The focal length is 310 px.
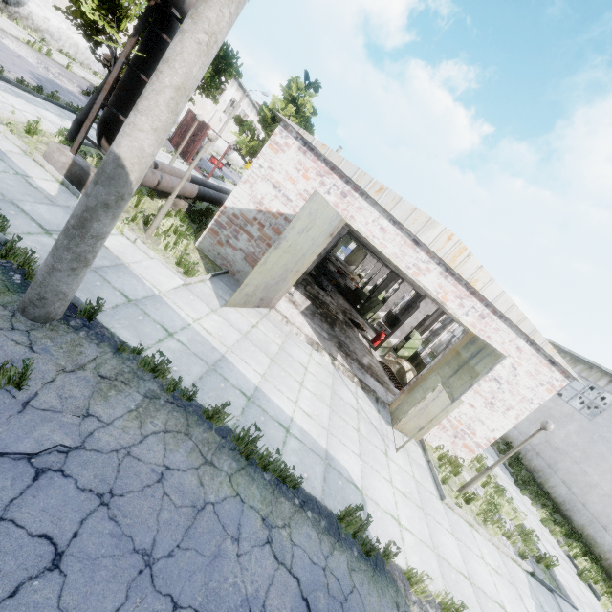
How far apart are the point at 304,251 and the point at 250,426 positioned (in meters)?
5.65

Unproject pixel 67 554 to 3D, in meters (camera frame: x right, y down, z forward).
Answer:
(-2.09, 2.17, 2.68)

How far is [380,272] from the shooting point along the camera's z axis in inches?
1302

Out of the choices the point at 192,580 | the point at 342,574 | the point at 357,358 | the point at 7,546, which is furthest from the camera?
the point at 357,358

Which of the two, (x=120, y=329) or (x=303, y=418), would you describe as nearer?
(x=120, y=329)

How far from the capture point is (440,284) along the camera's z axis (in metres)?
9.99

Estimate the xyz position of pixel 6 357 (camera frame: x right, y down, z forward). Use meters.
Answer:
(-3.53, 0.60, 3.61)

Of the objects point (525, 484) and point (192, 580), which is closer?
point (192, 580)

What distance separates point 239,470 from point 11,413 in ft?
9.34

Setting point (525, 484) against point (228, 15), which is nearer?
point (228, 15)

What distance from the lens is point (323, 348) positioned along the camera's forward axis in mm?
11195

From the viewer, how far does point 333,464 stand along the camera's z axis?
20.7 feet

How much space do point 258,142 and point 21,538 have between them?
966 inches

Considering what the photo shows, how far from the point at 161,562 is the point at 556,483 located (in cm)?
2294

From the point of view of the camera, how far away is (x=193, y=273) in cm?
843

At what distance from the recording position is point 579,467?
17.3 meters

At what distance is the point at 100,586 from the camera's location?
266cm

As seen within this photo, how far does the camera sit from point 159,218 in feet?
28.1

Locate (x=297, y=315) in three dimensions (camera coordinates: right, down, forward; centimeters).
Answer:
(-32, 36, 1222)

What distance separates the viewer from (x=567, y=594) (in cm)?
887

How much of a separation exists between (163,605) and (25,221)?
6.50 metres

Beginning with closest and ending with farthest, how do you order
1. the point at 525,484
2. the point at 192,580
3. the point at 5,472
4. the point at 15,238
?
the point at 5,472 < the point at 192,580 < the point at 15,238 < the point at 525,484

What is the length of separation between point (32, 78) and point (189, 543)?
1886cm
